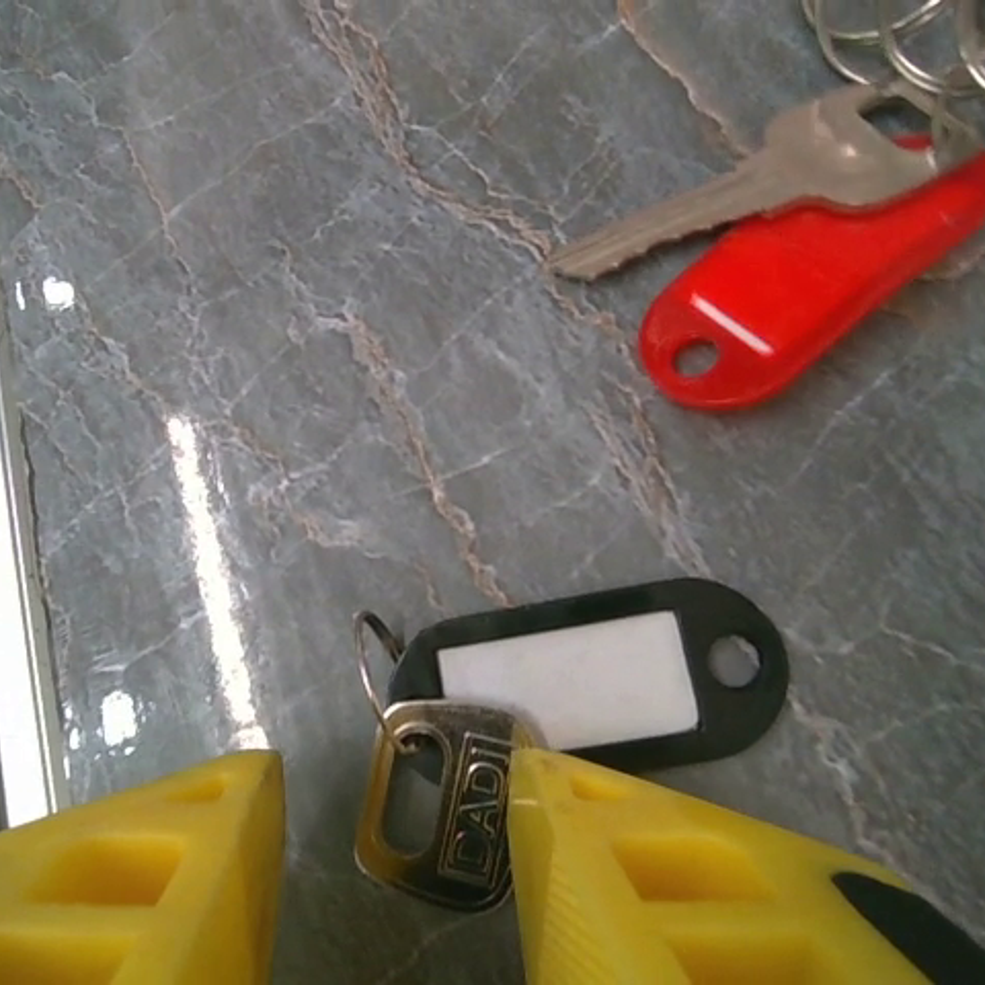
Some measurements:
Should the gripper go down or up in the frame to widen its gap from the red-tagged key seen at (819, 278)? down
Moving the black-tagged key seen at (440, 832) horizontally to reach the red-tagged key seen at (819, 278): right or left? right
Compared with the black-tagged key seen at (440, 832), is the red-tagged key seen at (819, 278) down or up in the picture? up
